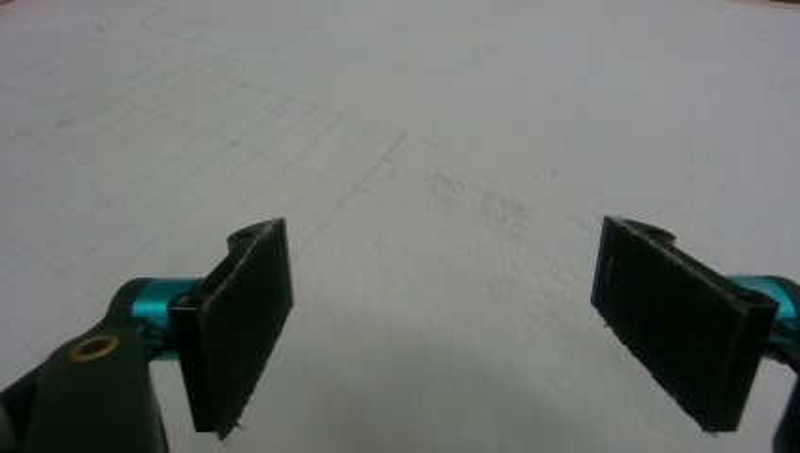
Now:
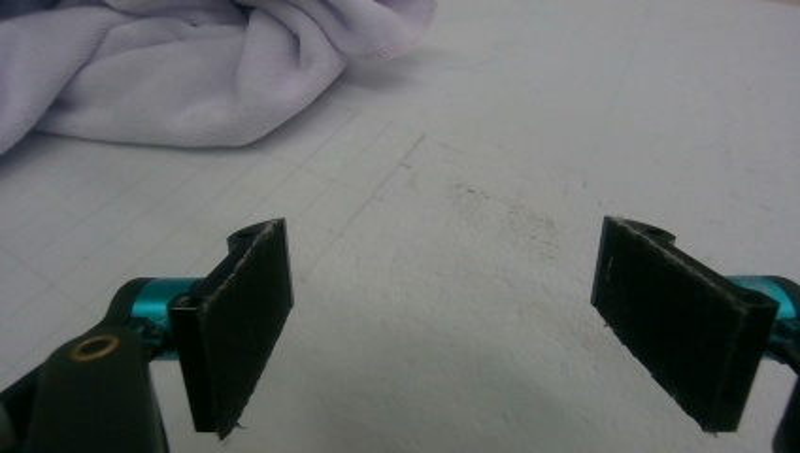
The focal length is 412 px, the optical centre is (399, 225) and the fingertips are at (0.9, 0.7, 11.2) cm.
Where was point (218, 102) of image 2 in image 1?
[211, 106]
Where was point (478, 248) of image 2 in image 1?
[453, 231]
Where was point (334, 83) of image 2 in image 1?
[322, 88]
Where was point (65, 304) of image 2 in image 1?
[72, 291]
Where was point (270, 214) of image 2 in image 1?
[262, 207]
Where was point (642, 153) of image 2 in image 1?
[609, 143]
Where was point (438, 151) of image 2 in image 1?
[418, 147]
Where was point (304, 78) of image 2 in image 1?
[292, 83]
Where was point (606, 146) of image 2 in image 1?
[575, 137]
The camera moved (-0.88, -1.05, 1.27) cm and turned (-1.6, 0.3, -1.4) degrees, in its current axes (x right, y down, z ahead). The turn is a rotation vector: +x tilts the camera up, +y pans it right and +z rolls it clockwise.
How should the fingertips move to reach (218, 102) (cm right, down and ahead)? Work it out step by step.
Match in image 1: (211, 106)
Lens distortion: small, but the shift is too small to rely on once the turn is undone
Depth by eye ≈ 20.1 cm
Right of the camera = (x - centre x) × depth / focal length = (218 - 399) × 20.1 / 412 = -8.8 cm
Down from the camera = (y - centre y) × depth / focal length = (102 - 225) × 20.1 / 412 = -6.0 cm
From the fingertips = (right, down, depth) - fingertips = (-8.8, -6.0, 20.1) - (0.9, 0.7, 11.2) = (-9.7, -6.7, 8.9) cm
Between the fingers? no
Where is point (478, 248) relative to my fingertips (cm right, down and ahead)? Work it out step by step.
Match in image 1: (453, 231)
Lens distortion: small
Without the rotation = (453, 231) rotated by (1.6, -0.3, 1.4) degrees = (451, 221)
Shift in x = 451 - 478 = -27 px
Pixels from centre = 451 - 399 = 52 px
Depth = (focal length × move right - pixels from centre × move ahead) / shift = (412 × (-0.88) - 52 × 1.27) / (-27) = (-362.56 - 66.04) / (-27) = -428.6 / (-27) = 15.9 cm
Right of the camera = (x - centre x) × depth / focal length = (478 - 399) × 15.9 / 412 = 3.0 cm
Down from the camera = (y - centre y) × depth / focal length = (248 - 225) × 15.9 / 412 = 0.9 cm
From the fingertips = (right, down, depth) - fingertips = (3.0, 0.9, 15.9) - (0.9, 0.7, 11.2) = (2.1, 0.2, 4.7) cm
Between the fingers? no
